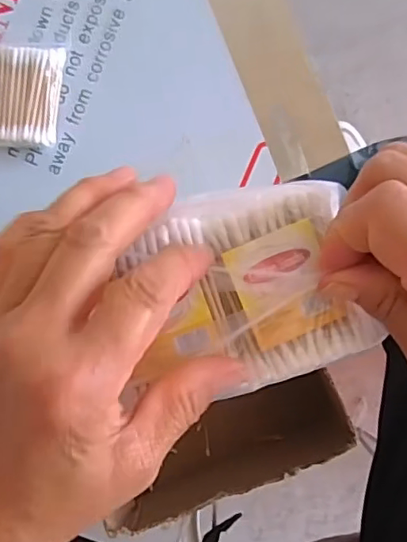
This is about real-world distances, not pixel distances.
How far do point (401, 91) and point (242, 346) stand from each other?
763 mm

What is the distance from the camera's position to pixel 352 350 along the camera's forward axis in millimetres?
231

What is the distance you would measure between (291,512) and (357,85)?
67.3 centimetres

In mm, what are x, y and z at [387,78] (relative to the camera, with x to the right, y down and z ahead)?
(278, -290, 868)

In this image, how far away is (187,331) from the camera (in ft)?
0.74

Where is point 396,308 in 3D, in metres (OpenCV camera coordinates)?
(0.071, 0.014, 0.209)

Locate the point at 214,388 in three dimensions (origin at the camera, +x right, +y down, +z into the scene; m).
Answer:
(0.004, 0.045, 0.207)

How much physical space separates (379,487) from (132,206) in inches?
12.88

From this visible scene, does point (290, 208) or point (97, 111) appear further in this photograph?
point (97, 111)

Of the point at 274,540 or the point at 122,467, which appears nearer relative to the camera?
the point at 122,467

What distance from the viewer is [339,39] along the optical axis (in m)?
0.86

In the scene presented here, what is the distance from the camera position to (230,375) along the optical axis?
0.21 m

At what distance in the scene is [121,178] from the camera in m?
0.22

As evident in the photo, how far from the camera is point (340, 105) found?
34.97 inches

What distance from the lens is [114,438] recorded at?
0.625 feet

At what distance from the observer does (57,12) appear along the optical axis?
1.459 ft

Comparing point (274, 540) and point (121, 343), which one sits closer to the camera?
point (121, 343)

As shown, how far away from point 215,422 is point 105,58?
0.56 meters

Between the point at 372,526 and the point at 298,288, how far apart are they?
289 millimetres

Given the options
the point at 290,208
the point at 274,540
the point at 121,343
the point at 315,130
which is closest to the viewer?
the point at 121,343

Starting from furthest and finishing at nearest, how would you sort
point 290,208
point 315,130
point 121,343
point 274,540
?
point 274,540 → point 315,130 → point 290,208 → point 121,343

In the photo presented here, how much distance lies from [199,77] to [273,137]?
7.5 cm

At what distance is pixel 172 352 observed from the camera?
0.732ft
